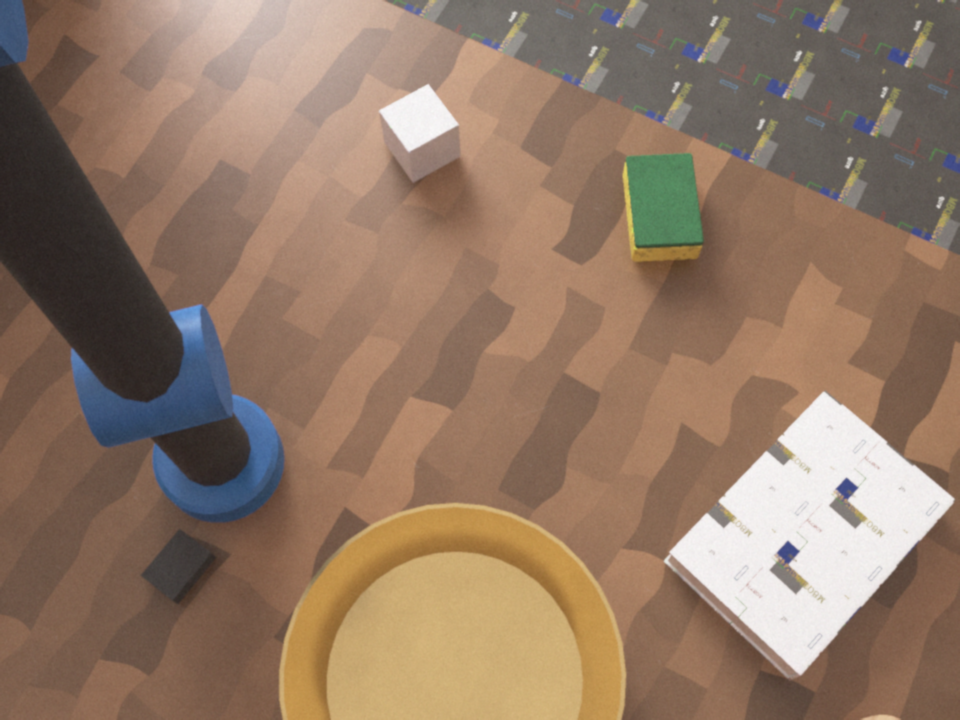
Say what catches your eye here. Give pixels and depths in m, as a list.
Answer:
- sponge (662, 207): 0.931 m
- book (808, 534): 0.825 m

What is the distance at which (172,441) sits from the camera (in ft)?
2.44

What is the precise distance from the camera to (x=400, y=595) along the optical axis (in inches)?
33.11

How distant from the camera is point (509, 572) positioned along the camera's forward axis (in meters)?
0.85

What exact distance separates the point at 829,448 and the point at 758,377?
0.285 ft

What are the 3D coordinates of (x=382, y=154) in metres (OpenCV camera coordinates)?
(-0.086, -0.181, 0.990)

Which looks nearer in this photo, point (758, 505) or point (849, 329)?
point (758, 505)

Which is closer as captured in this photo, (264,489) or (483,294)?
(264,489)

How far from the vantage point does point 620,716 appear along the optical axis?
0.77 m

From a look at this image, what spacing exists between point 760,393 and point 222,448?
1.381 ft

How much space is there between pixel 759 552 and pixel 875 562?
3.28 inches

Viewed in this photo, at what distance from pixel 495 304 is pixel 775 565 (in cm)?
30.4

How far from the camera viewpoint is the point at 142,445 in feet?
2.93

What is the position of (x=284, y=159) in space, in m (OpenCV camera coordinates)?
(-0.172, -0.176, 0.990)

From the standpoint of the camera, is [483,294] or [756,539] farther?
[483,294]

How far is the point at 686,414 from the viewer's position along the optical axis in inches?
35.23

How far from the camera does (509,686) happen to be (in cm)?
81.5

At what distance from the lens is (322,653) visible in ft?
2.69
